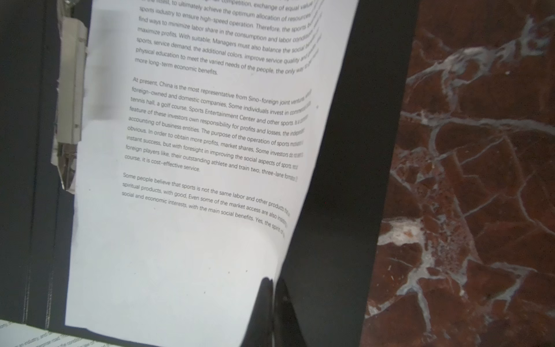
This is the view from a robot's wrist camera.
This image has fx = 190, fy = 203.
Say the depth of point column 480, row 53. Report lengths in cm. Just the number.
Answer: 13
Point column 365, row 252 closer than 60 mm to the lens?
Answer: No
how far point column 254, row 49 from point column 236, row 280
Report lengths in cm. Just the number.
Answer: 15
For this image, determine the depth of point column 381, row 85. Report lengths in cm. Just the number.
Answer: 13
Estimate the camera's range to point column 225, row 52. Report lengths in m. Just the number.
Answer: 0.13
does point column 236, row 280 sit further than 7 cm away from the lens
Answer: Yes
